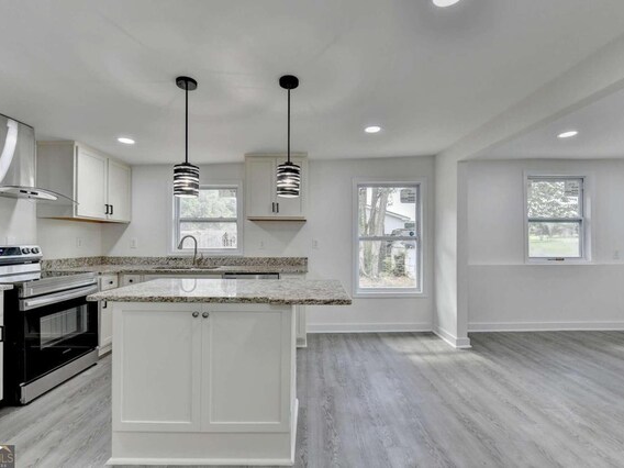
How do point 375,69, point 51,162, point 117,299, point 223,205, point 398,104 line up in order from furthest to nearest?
point 223,205
point 51,162
point 398,104
point 375,69
point 117,299

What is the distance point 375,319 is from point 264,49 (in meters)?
3.48

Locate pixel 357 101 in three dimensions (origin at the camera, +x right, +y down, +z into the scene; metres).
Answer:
(0.35, -1.02, 2.53)

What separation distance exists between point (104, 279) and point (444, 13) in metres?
3.62

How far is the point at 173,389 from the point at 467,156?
11.3 ft

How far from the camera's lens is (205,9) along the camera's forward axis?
1498 millimetres

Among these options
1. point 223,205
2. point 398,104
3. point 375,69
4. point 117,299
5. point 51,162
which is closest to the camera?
point 117,299

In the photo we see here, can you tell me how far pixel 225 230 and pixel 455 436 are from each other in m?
3.31

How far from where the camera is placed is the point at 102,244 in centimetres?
426

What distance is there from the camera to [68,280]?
2740 mm

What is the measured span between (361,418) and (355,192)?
2765 millimetres

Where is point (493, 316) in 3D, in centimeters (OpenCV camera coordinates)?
(242, 111, 449)

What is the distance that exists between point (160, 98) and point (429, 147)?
2941mm

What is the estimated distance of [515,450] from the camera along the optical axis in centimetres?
195

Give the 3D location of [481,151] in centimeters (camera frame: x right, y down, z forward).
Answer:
(167, -82, 331)

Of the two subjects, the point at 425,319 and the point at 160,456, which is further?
the point at 425,319

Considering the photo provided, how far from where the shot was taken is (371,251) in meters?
4.43

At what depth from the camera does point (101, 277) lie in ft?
10.7

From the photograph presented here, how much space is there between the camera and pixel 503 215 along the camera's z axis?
450cm

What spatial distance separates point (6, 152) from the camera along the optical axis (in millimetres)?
2612

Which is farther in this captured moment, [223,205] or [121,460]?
[223,205]

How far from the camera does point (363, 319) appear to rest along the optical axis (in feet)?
14.2

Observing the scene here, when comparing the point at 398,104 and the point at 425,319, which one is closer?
the point at 398,104
